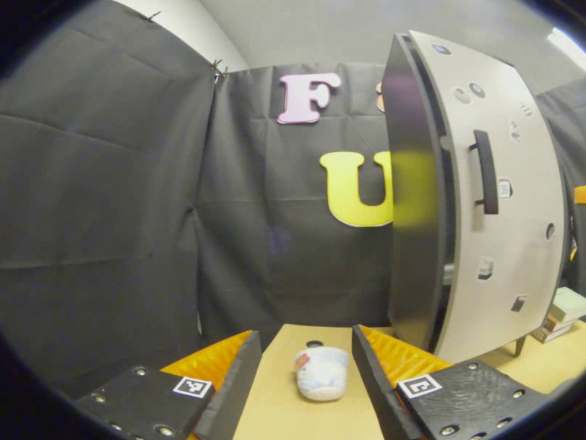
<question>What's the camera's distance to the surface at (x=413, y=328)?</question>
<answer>408 millimetres</answer>
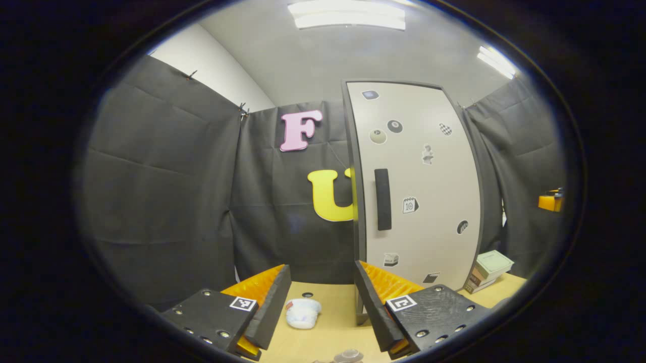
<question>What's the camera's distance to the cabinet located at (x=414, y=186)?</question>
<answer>348 millimetres</answer>
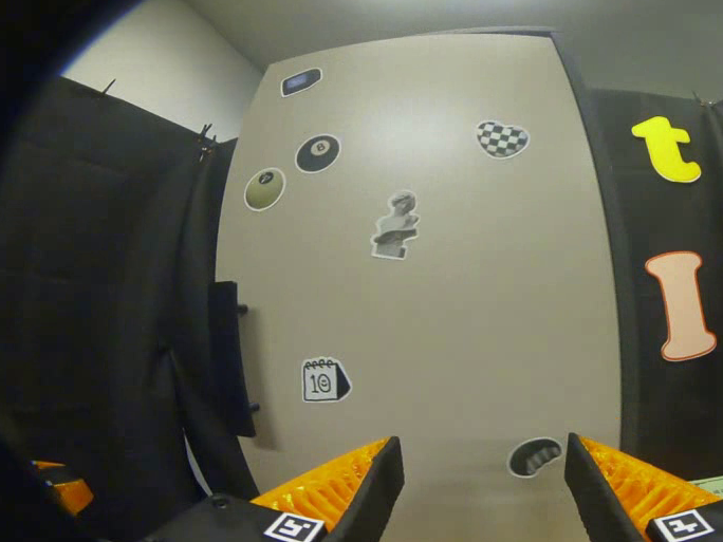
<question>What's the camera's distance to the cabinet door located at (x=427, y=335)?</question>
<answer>247 millimetres</answer>
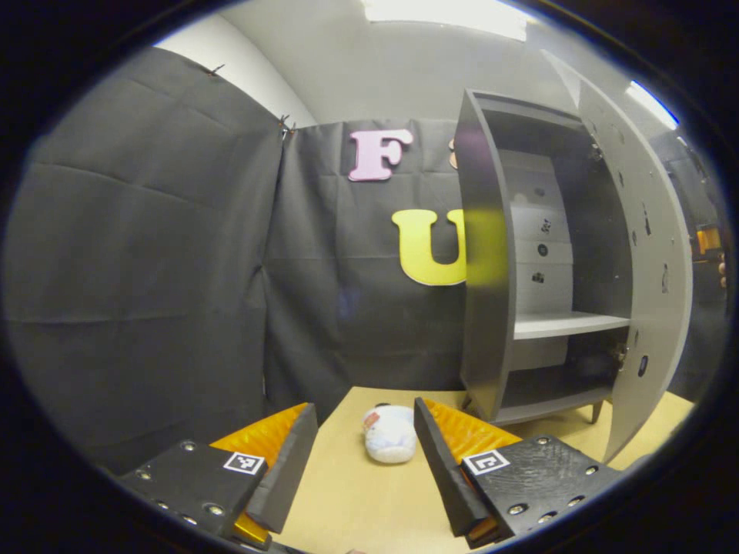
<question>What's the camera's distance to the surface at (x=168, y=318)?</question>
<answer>530 millimetres</answer>
